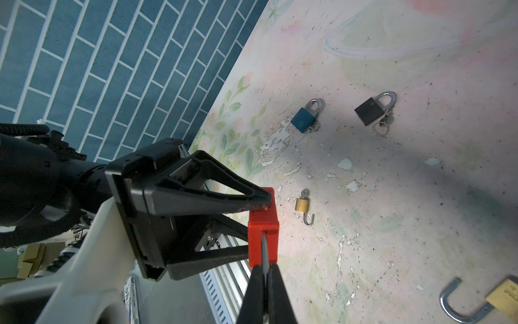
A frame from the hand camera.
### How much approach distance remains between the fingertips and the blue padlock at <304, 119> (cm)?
28.2 cm

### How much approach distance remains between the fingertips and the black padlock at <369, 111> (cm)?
21.7 cm

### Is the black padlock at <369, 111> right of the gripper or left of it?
Right

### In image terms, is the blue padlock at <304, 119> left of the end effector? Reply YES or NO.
NO

